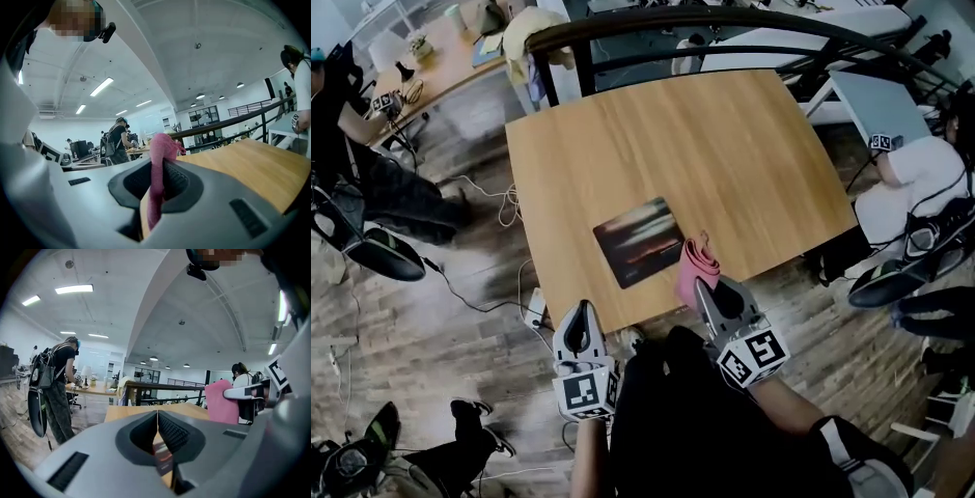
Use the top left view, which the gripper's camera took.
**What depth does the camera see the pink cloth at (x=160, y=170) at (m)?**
0.085 m.

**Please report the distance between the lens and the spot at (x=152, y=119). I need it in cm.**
542.4 cm.

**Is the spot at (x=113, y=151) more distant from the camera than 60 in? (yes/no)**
No.

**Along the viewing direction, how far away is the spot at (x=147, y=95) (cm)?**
490.3 cm.

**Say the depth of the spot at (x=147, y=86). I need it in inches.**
155.1 in.

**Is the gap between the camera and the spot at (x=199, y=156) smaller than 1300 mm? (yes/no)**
Yes.

